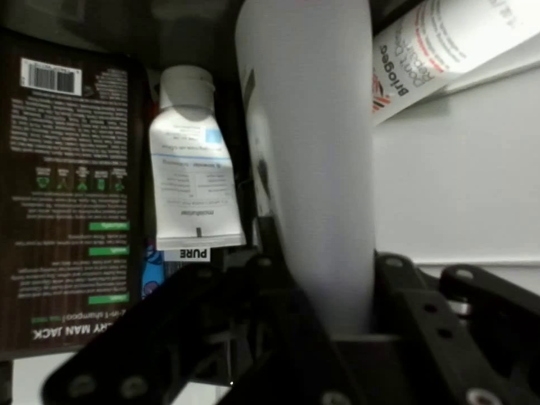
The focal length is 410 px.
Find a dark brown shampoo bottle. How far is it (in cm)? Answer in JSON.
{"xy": [46, 214], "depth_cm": 17.3}
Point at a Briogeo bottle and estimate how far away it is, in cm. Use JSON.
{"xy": [435, 56], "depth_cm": 15.2}
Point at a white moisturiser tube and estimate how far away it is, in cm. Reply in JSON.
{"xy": [195, 179], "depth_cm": 20.9}
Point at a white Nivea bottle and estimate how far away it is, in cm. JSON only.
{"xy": [315, 141], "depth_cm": 12.1}
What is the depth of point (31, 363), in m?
0.214
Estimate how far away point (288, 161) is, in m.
0.125
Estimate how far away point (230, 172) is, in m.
0.219
